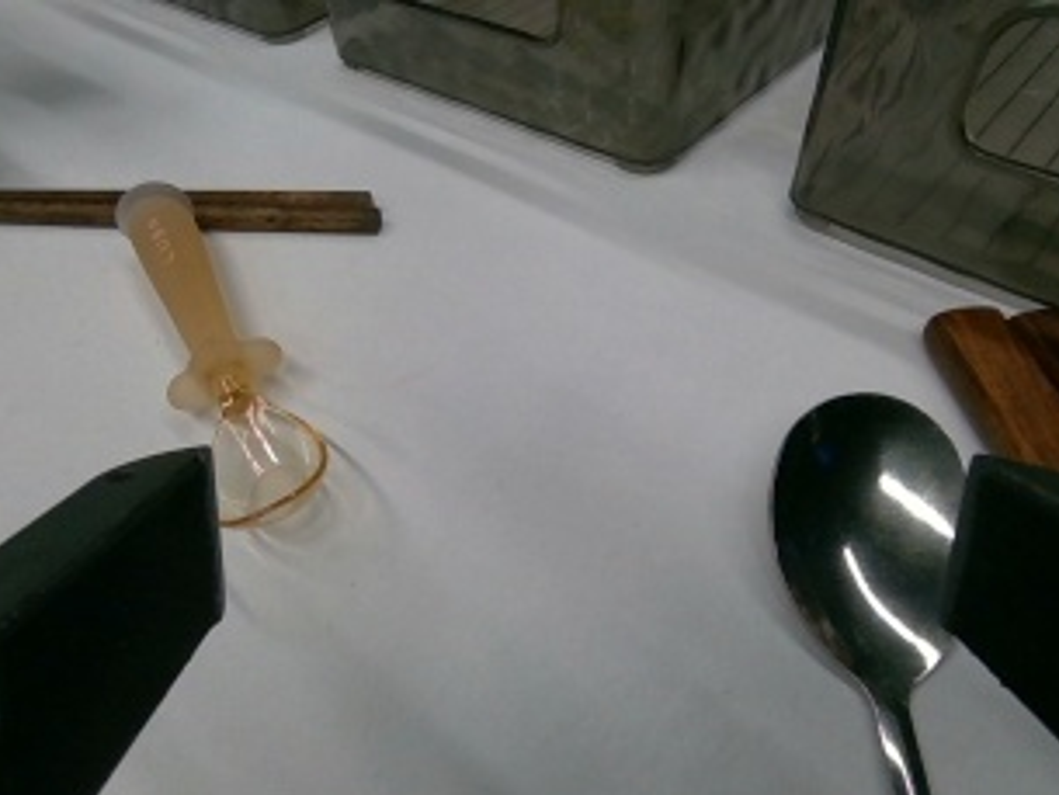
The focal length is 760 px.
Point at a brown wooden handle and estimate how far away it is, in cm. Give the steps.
Pixel: (1022, 418)
Edge pixels: (986, 437), (1055, 389)
Size in the image = √((1055 − 986)² + (437 − 389)²) = 84 px
True size ≈ 1.7 cm
Depth = focal length × true size / size in the image = 760 × 1.7 / 84 = 15.4 cm
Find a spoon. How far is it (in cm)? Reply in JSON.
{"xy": [869, 473], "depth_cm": 13.2}
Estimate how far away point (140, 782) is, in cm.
12.4
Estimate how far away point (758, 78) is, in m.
0.240
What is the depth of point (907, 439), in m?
0.134
